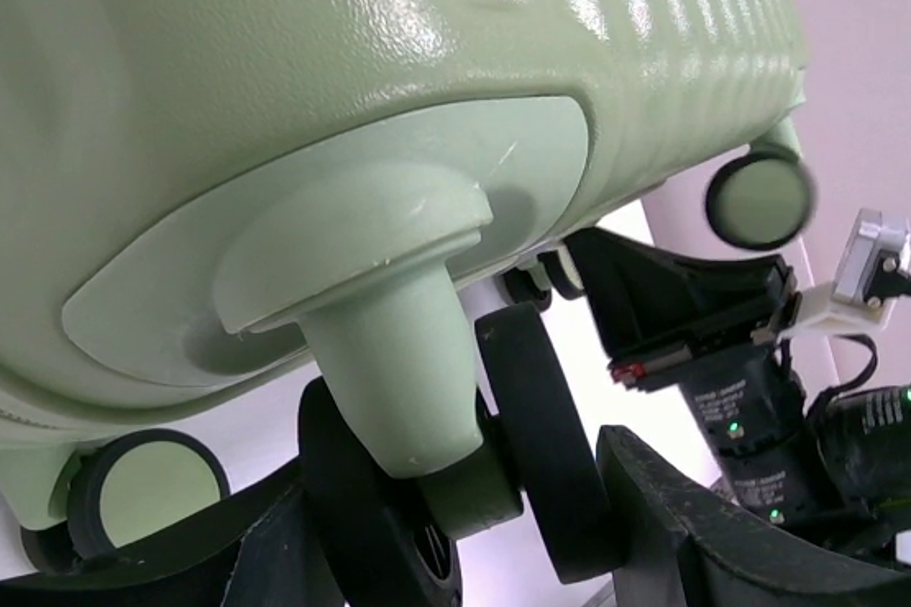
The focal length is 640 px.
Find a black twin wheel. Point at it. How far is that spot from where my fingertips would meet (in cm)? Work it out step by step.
Where the fingertips would meet: at (473, 441), depth: about 14.9 cm
Black twin wheel: at (534, 442), depth: about 11.3 cm
Forward = object depth - fingertip depth = 11.3 - 14.9 = -3.6 cm
Right of the fingertips: about 1.2 cm
Down from the fingertips: about -0.4 cm
Straight-line distance = sqrt(forward^2 + right^2 + down^2) = sqrt((-3.6)^2 + 1.2^2 + (-0.4)^2) = 3.8 cm
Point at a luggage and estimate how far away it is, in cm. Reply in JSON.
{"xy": [304, 130], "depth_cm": 8.8}
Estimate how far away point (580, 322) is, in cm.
57.0
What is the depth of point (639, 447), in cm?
12.7
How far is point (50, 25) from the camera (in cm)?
8.4
